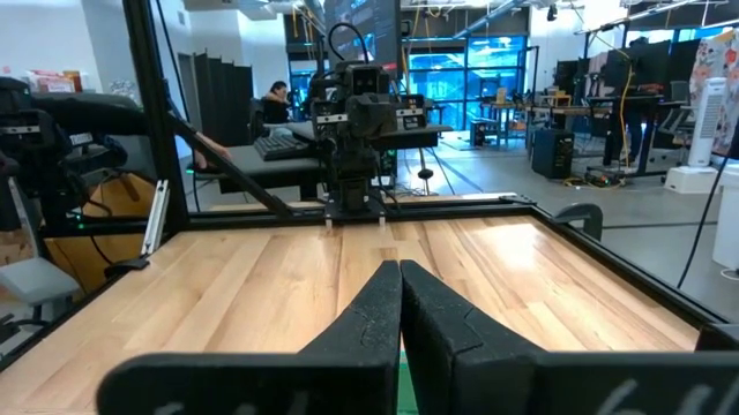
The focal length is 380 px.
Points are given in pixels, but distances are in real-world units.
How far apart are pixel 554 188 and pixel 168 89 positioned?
416.3cm

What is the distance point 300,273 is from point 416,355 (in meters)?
0.49

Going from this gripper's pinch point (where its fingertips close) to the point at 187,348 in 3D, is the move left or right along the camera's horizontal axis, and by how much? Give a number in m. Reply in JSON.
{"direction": "left", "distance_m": 0.201}

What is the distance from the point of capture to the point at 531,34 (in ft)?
17.48

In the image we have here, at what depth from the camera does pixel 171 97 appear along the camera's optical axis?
719 millimetres

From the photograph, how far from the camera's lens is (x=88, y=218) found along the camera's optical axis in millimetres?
782

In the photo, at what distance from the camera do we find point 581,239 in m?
0.61

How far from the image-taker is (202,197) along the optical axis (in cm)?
102.7

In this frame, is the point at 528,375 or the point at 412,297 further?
the point at 412,297

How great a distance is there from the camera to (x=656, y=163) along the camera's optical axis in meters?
4.55

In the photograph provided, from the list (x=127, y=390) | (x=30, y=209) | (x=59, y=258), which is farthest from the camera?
(x=59, y=258)

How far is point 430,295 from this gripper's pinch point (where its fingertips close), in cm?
2.8

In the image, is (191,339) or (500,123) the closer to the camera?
(191,339)

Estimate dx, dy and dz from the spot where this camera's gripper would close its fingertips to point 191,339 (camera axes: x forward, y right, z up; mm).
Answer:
(304, -204, -125)

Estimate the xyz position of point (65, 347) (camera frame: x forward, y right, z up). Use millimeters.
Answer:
(409, -331, -151)

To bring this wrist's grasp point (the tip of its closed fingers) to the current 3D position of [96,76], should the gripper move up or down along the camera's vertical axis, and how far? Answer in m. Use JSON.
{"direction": "up", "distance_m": 1.154}

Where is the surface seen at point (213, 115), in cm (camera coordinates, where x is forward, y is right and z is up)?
(482.6, -197.4, 121.8)

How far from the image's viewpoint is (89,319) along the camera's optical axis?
1.512 ft

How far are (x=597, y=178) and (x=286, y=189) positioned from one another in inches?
167.02

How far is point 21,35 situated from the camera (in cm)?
290.5

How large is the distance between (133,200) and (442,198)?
3.164 feet

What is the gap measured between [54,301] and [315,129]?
79.7cm

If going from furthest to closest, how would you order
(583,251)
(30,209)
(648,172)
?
(648,172) > (30,209) > (583,251)

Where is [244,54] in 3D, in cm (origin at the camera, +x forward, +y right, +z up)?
(495.2, -161.6, 206.1)

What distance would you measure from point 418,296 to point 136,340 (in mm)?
445

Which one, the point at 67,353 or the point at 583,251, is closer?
the point at 67,353

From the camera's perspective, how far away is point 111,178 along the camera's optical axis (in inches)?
45.26
